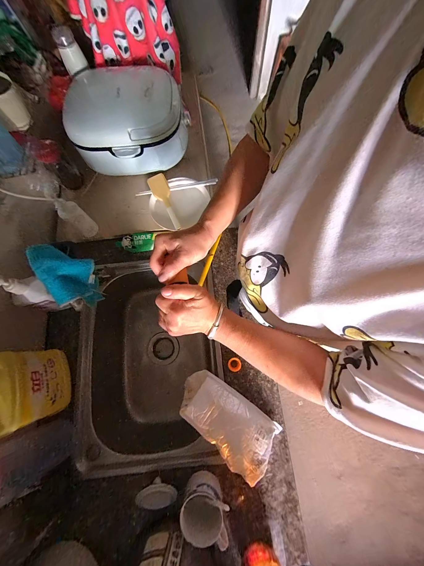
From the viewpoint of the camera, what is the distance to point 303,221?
0.730 ft

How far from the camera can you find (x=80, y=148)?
21.86 inches

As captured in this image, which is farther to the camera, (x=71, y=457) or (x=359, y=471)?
(x=359, y=471)

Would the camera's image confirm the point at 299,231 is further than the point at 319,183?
Yes

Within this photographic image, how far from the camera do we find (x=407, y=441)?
0.636ft

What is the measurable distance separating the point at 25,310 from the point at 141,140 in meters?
0.53

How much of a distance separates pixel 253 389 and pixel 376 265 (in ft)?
1.53

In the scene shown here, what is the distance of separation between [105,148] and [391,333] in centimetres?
70.3

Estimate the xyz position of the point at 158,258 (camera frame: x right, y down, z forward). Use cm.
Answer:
(-7.9, -3.6, 30.5)

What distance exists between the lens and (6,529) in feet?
1.23

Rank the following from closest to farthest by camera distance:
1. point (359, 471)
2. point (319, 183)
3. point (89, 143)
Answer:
point (319, 183) → point (89, 143) → point (359, 471)

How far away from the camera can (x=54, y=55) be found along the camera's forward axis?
61.4cm

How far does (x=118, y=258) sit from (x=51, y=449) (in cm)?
48.6

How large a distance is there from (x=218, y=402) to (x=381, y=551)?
4.220ft

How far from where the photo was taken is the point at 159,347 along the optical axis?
0.73m

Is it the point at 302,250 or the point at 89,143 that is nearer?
the point at 302,250

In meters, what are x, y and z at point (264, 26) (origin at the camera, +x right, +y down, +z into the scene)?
(0.324, -1.586, 1.271)

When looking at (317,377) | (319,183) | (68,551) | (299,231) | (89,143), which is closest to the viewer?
(319,183)

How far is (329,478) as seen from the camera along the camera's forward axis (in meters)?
1.01

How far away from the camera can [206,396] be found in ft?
1.54

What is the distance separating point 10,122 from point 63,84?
0.985ft

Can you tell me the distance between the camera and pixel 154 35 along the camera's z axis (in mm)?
608

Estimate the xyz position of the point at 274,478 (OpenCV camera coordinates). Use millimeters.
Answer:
(143, 450, 474)
